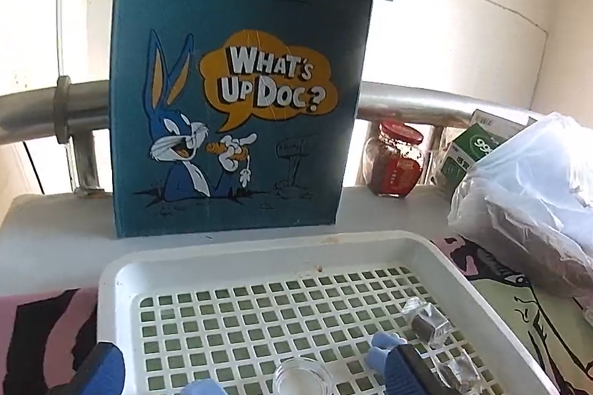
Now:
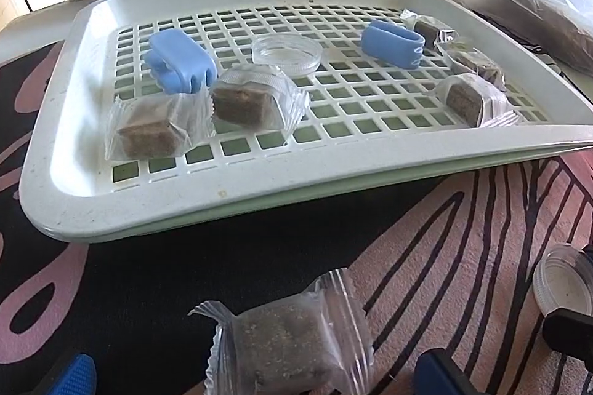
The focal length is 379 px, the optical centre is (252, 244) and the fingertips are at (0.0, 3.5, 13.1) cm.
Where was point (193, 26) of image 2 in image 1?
[212, 314]
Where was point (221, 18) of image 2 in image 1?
[238, 303]
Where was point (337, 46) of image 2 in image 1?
[343, 356]
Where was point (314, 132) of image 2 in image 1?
out of view
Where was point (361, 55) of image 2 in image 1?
[364, 368]
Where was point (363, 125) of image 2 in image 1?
out of view
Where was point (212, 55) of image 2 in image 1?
[236, 375]
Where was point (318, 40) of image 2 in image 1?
[327, 349]
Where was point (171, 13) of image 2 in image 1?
[189, 285]
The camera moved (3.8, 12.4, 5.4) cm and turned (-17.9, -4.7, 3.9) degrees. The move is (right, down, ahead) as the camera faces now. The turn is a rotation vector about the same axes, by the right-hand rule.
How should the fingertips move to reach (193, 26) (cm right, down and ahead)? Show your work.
Match in image 1: (212, 314)
Lens distortion: too large to triangulate
Depth ≈ 24.7 cm
Right of the camera ≈ -4.4 cm
Down from the camera ≈ -16.3 cm
Offset = (right, down, depth) - fingertips = (-4.4, -16.3, 24.7) - (0.0, 3.5, 13.1) = (-4.4, -19.8, 11.6) cm
Is that point where the fingertips would close? no
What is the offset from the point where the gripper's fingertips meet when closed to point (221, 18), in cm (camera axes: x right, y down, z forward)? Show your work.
Match in image 1: (238, 303)
Lens distortion: too large to triangulate
Depth ≈ 25.5 cm
Right of the camera ≈ -2.4 cm
Down from the camera ≈ -17.5 cm
Offset = (right, down, depth) - fingertips = (-2.4, -17.5, 25.5) - (0.0, 3.5, 13.1) = (-2.4, -21.0, 12.4) cm
Is that point where the fingertips would close? no
